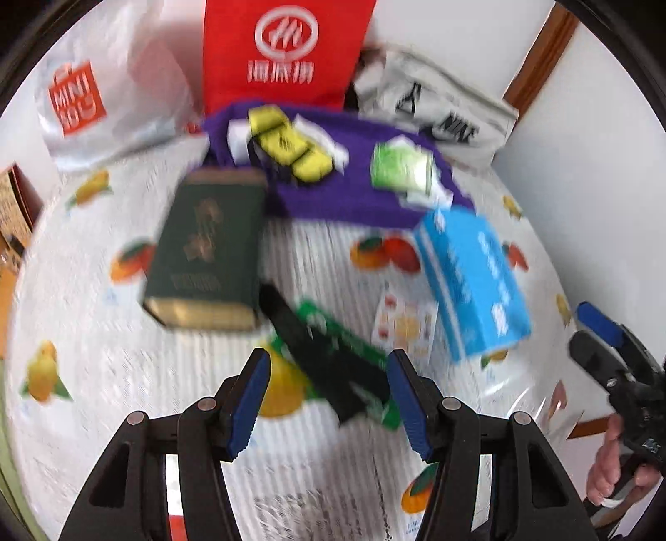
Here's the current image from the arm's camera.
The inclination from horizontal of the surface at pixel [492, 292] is 6 deg.
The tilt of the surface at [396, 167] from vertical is 47 deg.
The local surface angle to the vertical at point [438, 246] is 3 deg.
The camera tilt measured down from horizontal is 56 deg.
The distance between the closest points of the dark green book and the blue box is 0.16 metres.
